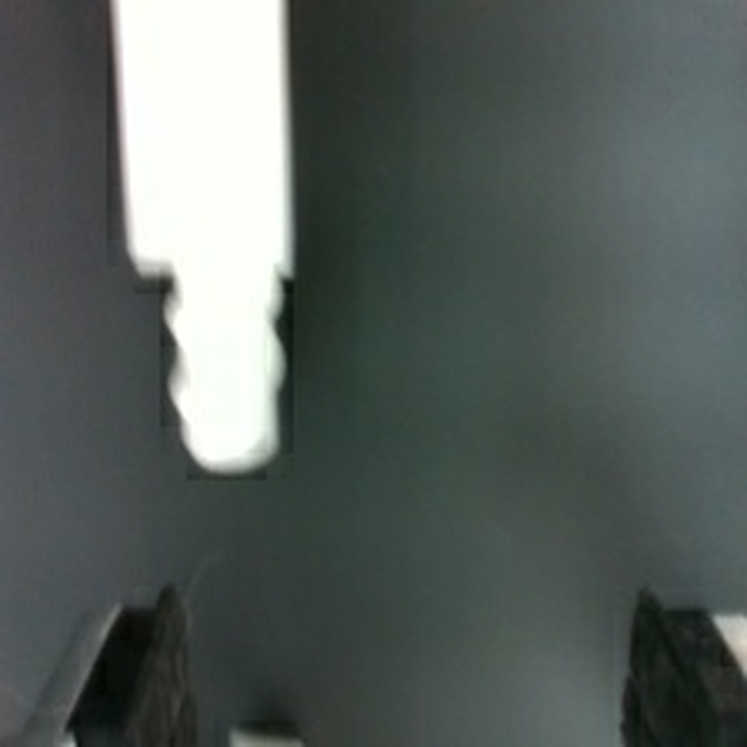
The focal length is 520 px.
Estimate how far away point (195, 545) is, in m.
0.151
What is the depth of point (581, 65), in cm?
14.3
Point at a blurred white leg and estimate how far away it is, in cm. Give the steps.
Pixel: (208, 201)
Edges: (127, 238), (290, 232)
Span in the image = √((290 − 127)² + (238 − 232)²) = 163 px
Physical span ≈ 4.1 cm
Depth = focal length × physical span / span in the image = 520 × 4.1 / 163 = 13.1 cm
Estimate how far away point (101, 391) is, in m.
0.142
